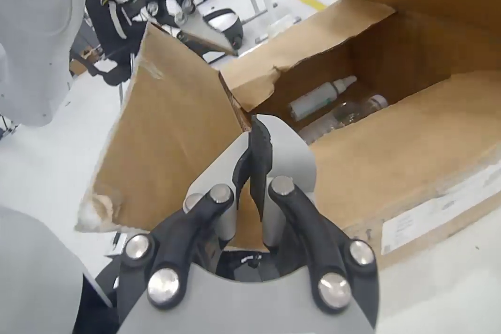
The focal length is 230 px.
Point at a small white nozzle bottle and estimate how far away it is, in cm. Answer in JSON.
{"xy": [321, 95], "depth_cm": 40.7}
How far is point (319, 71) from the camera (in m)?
0.40
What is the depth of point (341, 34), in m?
0.28
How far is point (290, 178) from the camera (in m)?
0.09
